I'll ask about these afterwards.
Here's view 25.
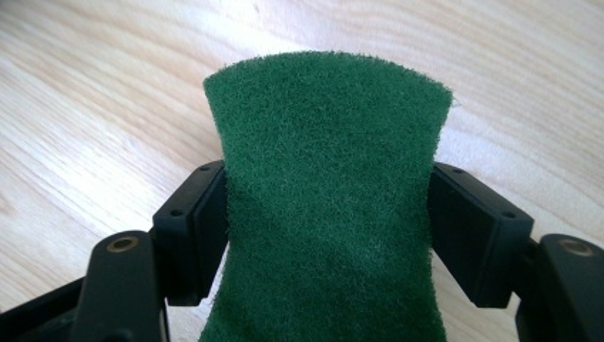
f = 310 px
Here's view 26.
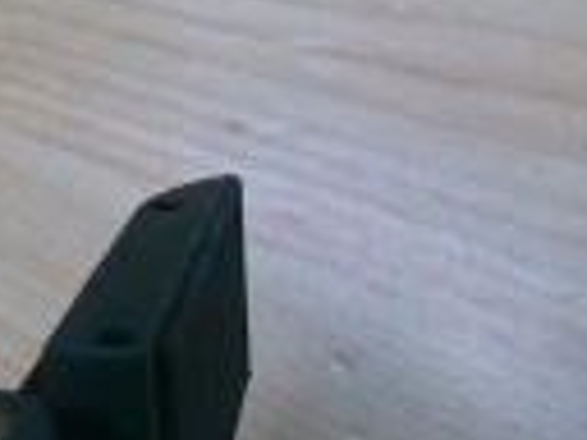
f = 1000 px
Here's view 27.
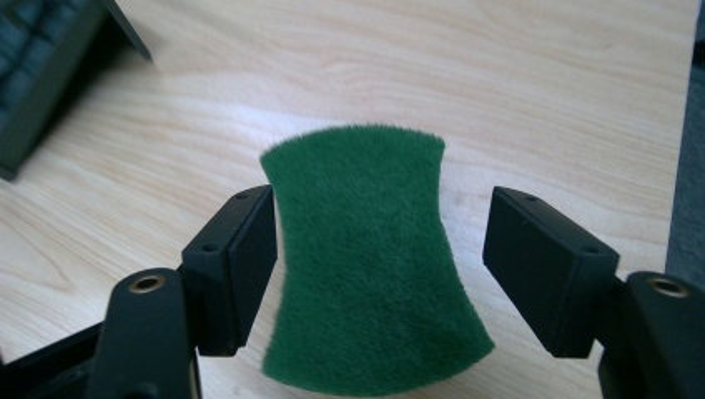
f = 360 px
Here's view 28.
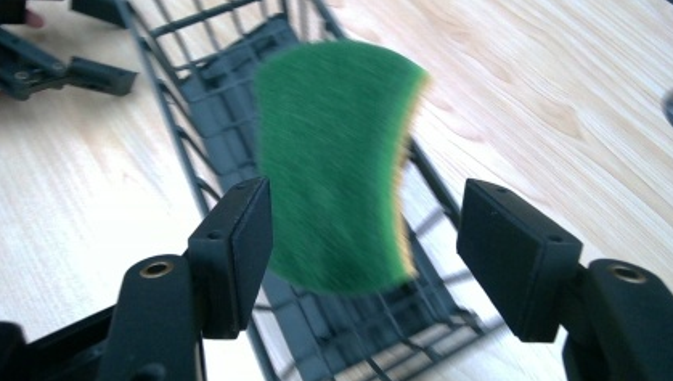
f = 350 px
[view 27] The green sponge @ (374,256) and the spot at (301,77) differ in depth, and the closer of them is the green sponge @ (374,256).
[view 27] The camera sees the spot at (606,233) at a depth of 16.1 centimeters.
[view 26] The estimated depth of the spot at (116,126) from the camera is 14.0 centimeters.
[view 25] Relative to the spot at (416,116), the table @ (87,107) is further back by 4.4 centimeters.
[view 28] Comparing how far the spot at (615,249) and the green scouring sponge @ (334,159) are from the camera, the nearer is the green scouring sponge @ (334,159).
